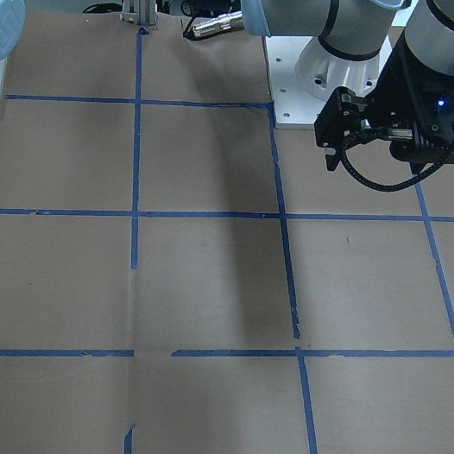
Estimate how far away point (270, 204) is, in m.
0.989
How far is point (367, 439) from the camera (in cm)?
80.6
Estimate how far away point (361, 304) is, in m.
0.906
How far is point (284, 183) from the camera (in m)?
1.013
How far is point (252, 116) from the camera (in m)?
1.088
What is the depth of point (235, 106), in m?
1.092
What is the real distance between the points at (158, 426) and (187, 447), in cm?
4.7
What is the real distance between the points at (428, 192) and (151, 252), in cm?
48.4
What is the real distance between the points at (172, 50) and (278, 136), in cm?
28.2
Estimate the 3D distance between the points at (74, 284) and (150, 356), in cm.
16.3
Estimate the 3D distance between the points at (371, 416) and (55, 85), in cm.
77.8
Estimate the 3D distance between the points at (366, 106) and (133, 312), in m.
0.463
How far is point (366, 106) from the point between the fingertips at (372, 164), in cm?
10.4
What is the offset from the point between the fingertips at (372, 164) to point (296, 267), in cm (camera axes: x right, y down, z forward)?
-2.4, 11.1, 29.6
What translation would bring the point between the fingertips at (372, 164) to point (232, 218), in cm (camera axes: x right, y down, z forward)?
-12.0, 3.3, 34.0
